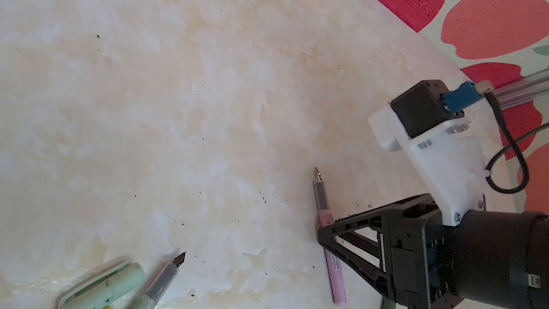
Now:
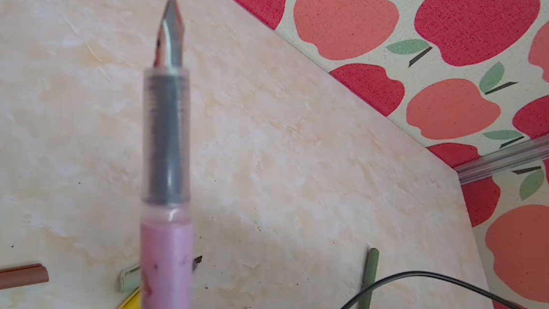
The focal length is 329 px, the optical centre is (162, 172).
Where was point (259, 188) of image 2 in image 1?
[264, 143]
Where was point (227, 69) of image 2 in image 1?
out of view
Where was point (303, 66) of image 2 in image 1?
out of view
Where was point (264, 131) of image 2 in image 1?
[269, 61]
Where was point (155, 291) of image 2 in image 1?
moved
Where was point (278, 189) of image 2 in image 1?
[289, 141]
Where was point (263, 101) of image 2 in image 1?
[268, 19]
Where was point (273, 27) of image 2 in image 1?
out of view
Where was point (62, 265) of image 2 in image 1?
out of view
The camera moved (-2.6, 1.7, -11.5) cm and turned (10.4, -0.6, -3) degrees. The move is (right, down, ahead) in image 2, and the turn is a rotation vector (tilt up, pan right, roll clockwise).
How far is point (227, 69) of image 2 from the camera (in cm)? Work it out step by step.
Match in image 1: out of view, so can't triangulate
Depth ≈ 47.9 cm
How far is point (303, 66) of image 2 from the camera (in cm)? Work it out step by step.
Match in image 1: out of view, so can't triangulate
Depth ≈ 59.5 cm
